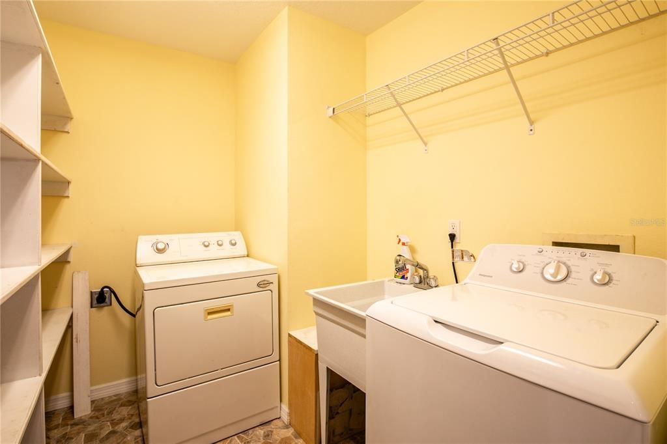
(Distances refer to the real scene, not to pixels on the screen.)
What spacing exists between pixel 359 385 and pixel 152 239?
162 cm

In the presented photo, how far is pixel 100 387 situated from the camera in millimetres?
2250

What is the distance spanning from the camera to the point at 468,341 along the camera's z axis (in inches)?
32.4

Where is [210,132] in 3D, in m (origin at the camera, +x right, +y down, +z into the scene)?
(-0.98, -0.71, 2.64)

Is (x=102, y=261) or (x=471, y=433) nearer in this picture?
(x=471, y=433)

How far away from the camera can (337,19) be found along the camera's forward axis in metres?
2.10

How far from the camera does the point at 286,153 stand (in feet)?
6.40

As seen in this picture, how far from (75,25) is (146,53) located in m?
0.41

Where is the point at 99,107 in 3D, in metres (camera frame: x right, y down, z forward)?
(-1.58, -0.77, 2.25)

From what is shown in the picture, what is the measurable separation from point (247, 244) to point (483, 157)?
1.71m

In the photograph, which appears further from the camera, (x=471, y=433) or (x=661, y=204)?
(x=661, y=204)

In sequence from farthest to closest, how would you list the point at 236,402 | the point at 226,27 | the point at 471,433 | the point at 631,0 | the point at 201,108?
the point at 201,108 → the point at 226,27 → the point at 236,402 → the point at 631,0 → the point at 471,433

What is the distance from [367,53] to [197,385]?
2292 mm

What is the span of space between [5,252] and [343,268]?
1.60m

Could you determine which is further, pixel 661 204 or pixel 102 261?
pixel 102 261

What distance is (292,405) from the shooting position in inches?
74.2

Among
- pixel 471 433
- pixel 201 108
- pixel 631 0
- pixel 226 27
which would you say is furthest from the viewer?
pixel 201 108

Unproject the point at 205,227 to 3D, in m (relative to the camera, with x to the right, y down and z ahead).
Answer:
(-1.01, 0.04, 2.63)

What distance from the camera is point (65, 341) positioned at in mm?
2146

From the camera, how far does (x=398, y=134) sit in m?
2.02

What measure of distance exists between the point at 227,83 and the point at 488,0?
1969 millimetres

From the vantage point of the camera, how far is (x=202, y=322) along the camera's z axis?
173cm

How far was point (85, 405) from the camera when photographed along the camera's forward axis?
6.77ft
